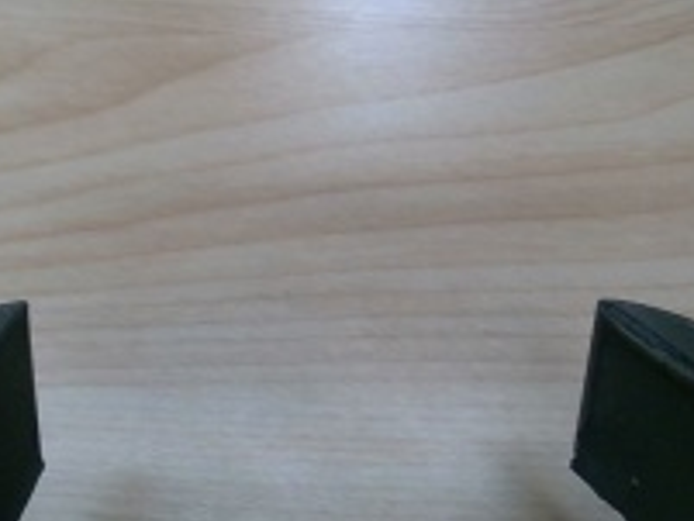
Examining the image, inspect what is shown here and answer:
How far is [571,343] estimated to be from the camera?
0.130 metres

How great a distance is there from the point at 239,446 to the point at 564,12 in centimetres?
12.0

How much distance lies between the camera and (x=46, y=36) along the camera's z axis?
16.8cm

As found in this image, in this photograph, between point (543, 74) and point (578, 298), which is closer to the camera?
point (578, 298)

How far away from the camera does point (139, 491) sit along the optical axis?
11.2 cm

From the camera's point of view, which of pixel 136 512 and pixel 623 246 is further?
pixel 623 246

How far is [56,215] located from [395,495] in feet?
0.268

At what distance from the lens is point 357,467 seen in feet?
0.382

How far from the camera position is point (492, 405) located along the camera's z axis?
123mm

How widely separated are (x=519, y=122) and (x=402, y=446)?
7.2 centimetres

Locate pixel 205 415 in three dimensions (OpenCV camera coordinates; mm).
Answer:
(-23, 25, 120)

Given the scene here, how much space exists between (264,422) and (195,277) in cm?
3.1

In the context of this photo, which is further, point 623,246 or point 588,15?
point 588,15

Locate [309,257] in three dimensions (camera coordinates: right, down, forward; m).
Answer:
(-0.007, 0.000, 0.138)

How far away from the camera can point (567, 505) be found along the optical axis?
11.5 cm

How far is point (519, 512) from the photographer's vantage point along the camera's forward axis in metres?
0.114

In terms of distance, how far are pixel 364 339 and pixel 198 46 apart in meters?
0.080

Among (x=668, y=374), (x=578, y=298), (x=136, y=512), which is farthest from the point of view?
(x=578, y=298)

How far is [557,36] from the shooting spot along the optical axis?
17.0cm

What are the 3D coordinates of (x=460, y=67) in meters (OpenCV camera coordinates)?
(0.023, -0.040, 0.164)

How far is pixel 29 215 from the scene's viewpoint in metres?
0.140

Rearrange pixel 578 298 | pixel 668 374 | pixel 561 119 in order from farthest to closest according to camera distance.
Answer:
pixel 561 119 → pixel 578 298 → pixel 668 374

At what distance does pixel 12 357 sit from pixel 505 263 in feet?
0.287
